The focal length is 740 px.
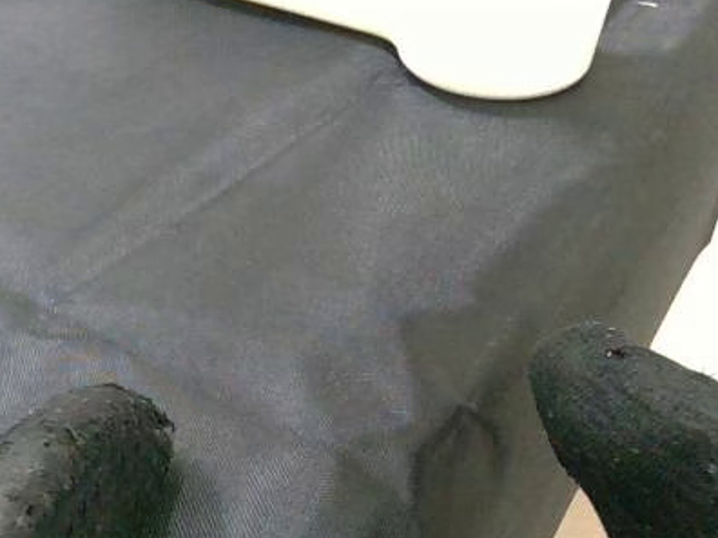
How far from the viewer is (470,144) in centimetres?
19.3

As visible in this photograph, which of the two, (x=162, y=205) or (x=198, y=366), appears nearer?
(x=198, y=366)

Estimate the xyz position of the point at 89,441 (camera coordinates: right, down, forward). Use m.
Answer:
(-0.029, 0.019, 0.078)

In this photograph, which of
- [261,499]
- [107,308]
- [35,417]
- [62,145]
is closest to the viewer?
[35,417]

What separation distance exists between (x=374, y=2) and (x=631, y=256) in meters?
0.103

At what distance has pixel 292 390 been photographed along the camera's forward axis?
0.423ft

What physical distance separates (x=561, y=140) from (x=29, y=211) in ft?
0.428

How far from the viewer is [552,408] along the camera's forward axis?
99 mm

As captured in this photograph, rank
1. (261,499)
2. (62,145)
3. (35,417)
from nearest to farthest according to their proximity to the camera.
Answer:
(35,417)
(261,499)
(62,145)

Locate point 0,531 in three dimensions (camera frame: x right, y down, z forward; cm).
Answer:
(-3.1, 2.3, 6.2)

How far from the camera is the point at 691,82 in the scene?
0.238 meters

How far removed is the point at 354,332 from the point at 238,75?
4.29 inches

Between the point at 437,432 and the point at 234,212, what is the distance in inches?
2.86

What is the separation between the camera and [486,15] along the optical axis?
0.211m

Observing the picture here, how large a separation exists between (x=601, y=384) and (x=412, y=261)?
0.242ft

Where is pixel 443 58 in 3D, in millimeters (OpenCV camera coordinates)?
(23, -57, 210)

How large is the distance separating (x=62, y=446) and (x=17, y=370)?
0.203ft

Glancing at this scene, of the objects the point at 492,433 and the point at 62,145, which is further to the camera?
the point at 62,145

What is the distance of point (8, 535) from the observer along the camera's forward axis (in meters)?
0.062

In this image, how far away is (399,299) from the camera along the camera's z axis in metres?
0.149

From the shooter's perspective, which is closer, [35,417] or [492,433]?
[35,417]

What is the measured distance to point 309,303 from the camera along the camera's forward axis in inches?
5.78

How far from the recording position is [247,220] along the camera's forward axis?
0.167 m
